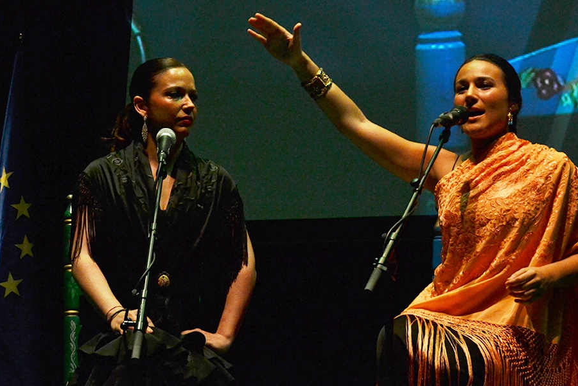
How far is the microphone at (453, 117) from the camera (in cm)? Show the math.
Opposite edges: (434, 126), (467, 109)
Actual size across the view ~ 10.5 cm
Size in the image = sqrt((467 - 434)**2 + (126 - 109)**2) = 37 px
Focal length ~ 1670 px
Distance from the camera = focal length * actual size / size in the image = 1670 * 10.5 / 37 = 473.9 cm
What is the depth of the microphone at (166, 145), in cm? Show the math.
Opposite edges: (173, 131), (158, 160)
Actual size across the view ~ 9.1 cm
Size in the image = sqrt((173 - 158)**2 + (160 - 131)**2) = 33 px
Distance from the camera = focal length * actual size / size in the image = 1670 * 9.1 / 33 = 460.5 cm
